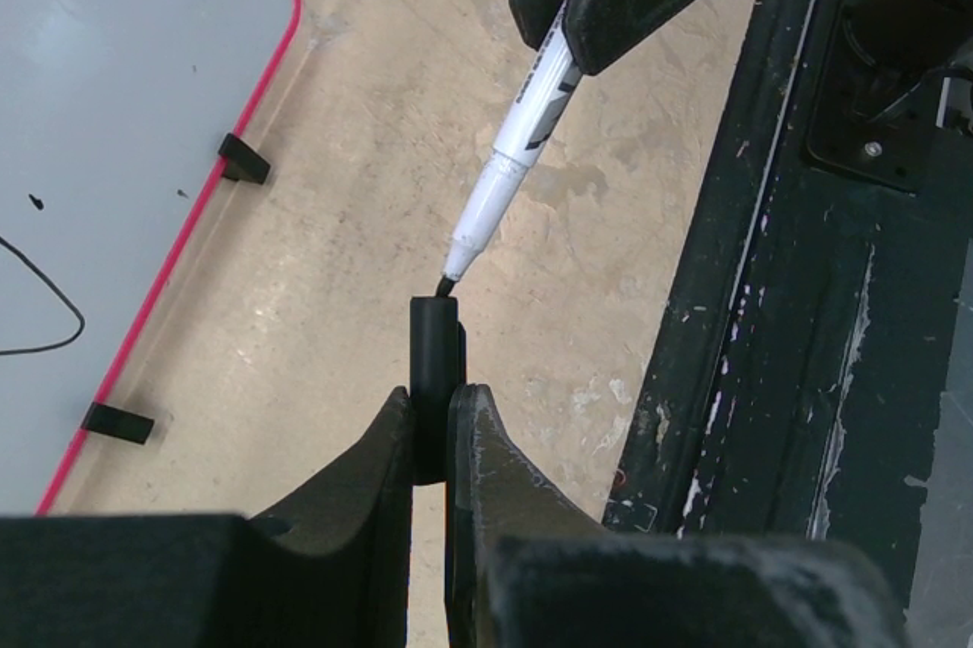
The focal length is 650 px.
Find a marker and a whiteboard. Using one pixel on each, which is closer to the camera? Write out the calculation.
Marker: at (553, 78), depth ≈ 12.9 cm
Whiteboard: at (52, 49), depth ≈ 25.5 cm
Compare the depths: 12.9 < 25.5
Answer: marker
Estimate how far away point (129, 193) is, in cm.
30.0
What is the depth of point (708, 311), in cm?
35.3
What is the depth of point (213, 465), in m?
0.320
